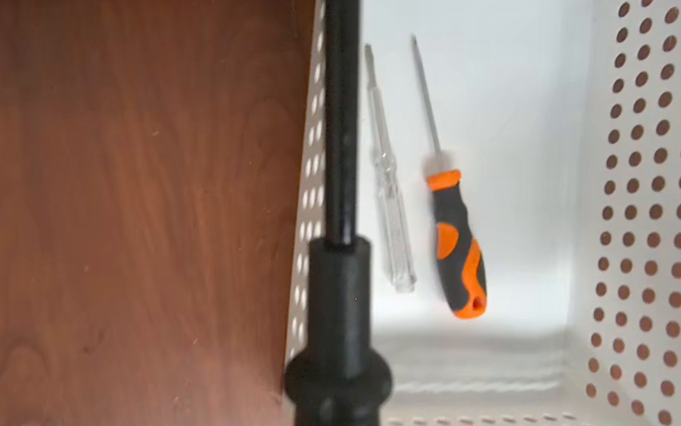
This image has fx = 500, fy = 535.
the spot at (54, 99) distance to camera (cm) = 24
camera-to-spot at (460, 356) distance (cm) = 30
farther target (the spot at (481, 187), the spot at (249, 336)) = spot at (481, 187)
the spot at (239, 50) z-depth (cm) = 27
